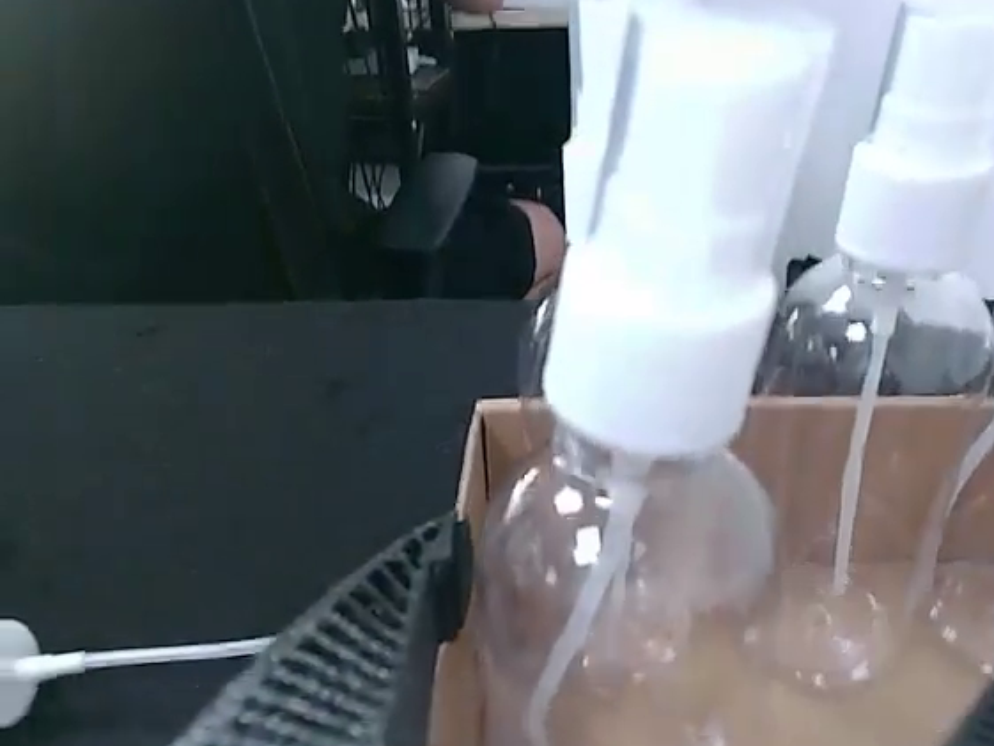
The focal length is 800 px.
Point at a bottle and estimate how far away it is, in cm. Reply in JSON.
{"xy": [888, 319], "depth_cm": 14.1}
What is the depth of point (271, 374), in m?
0.274
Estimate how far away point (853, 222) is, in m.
0.139
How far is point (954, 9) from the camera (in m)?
0.120
